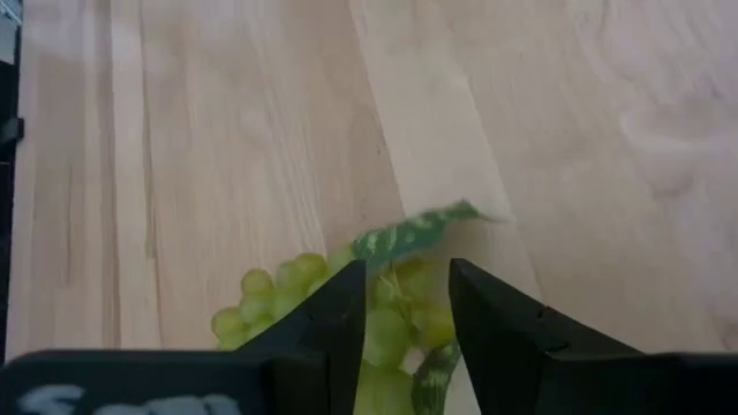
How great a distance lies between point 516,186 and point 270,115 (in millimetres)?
154

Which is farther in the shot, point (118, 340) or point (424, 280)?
point (118, 340)

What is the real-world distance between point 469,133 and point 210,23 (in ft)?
0.737

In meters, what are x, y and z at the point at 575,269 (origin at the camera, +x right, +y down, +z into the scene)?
(0.080, 0.023, 0.144)

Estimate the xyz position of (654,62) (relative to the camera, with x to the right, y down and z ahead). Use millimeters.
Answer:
(111, -57, 144)

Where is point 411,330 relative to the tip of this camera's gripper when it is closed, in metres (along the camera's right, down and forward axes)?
(0.004, 0.025, 0.026)

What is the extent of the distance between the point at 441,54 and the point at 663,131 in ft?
0.333

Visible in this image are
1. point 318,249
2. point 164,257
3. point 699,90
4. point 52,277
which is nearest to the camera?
point 699,90

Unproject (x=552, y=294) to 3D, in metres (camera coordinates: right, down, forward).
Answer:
(0.072, 0.033, 0.146)

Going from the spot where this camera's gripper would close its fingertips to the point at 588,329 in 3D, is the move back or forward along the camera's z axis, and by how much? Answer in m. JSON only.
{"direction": "back", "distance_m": 0.044}

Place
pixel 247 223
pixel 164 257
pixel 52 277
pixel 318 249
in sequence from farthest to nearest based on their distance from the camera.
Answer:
pixel 52 277 → pixel 164 257 → pixel 247 223 → pixel 318 249

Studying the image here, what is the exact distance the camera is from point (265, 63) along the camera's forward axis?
0.803ft

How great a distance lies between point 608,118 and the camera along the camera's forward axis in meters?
0.148

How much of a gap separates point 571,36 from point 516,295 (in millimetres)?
135

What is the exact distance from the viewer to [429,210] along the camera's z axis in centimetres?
17.6

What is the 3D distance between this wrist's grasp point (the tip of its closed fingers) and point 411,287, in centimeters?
4.4

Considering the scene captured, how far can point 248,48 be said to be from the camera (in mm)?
255

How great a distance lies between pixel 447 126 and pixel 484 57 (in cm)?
3.7

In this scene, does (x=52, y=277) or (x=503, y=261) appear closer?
(x=503, y=261)

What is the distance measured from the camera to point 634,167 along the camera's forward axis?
0.141 m

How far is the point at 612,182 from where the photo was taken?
0.144 metres

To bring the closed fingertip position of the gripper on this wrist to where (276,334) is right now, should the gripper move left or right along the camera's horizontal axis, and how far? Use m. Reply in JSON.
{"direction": "left", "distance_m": 0.026}

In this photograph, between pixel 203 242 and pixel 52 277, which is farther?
pixel 52 277

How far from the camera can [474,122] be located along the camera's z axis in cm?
17.3

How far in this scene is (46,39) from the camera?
41.8 cm

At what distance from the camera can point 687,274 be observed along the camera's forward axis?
0.421 feet

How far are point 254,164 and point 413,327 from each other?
150mm
